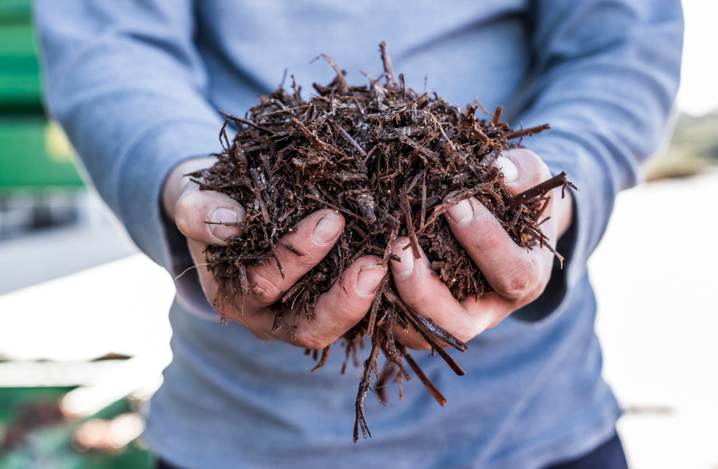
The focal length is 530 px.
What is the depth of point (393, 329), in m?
0.288
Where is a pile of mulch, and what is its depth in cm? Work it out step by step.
Location: (374, 195)
Endpoints: (194, 177), (547, 240)
Size in pixels = sqrt((547 - 194)^2 + (240 - 177)^2) = 359 px
Actual size ≈ 19.0 cm
Distance from the camera = focal length * actual size / size in pixels = 530 * 19.0 / 359 = 28.1 cm
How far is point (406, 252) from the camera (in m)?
0.267
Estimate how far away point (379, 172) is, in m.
0.271
